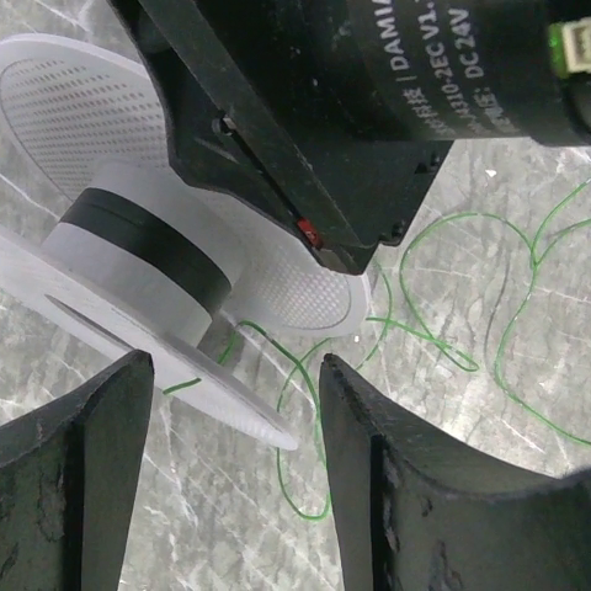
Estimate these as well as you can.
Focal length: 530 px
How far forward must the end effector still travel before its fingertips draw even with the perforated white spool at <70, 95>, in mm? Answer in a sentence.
Ignoring sideways offset, the perforated white spool at <70, 95> is ahead of the fingertips along the gripper's axis by 97 mm.
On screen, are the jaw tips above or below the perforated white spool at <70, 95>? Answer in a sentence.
In the photo, the jaw tips are below the perforated white spool at <70, 95>.
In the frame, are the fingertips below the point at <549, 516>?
No.
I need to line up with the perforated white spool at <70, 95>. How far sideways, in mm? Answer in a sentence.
The horizontal offset in the image from the tool tip to the perforated white spool at <70, 95> is 62 mm to the left.
